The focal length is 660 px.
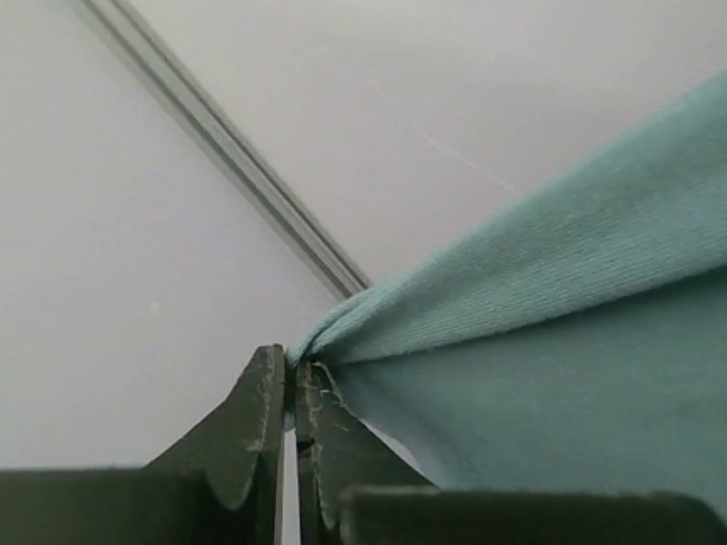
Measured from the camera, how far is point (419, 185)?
66.2 cm

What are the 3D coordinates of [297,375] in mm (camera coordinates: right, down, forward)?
(-13, 20, 126)

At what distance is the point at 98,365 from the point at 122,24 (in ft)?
1.061

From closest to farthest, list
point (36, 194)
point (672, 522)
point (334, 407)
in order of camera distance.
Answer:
1. point (672, 522)
2. point (334, 407)
3. point (36, 194)

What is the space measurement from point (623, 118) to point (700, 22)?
0.091m

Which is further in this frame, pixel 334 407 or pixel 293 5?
pixel 293 5

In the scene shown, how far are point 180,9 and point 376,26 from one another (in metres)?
0.178

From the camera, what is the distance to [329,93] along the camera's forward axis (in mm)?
616

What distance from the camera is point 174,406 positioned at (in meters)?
0.484

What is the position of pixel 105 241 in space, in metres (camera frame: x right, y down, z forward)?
(-0.204, -0.025, 0.501)

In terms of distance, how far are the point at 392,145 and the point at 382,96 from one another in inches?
1.97

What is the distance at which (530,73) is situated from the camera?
58.5 cm

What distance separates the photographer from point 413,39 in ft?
1.898

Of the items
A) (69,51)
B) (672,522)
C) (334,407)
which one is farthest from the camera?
(69,51)

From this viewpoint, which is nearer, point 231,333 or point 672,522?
point 672,522

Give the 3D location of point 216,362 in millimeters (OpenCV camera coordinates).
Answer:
(-121, 74, 530)

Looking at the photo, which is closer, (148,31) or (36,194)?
(36,194)

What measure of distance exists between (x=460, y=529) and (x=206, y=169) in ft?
2.046

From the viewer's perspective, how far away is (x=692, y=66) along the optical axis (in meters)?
0.566

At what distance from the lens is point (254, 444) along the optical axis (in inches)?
3.50

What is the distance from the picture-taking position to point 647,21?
0.550m

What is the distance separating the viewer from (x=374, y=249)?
0.715 meters

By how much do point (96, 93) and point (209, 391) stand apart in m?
0.278
